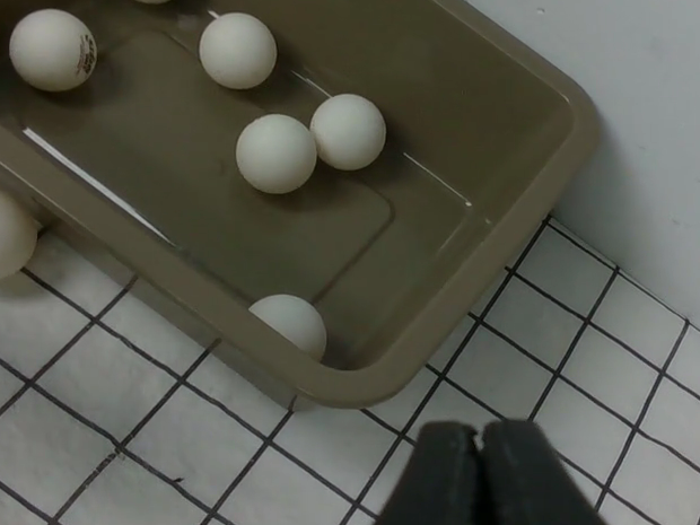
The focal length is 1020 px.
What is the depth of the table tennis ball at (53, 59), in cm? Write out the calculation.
Real size ≈ 4.0 cm
Edges: (53, 9), (53, 90)
Size in the image = 90 - 9 = 81 px
Depth = focal length * real size / size in the image = 1020 * 4.0 / 81 = 50.4 cm
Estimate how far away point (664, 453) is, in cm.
51.6
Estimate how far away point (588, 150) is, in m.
0.49
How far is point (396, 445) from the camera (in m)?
0.47
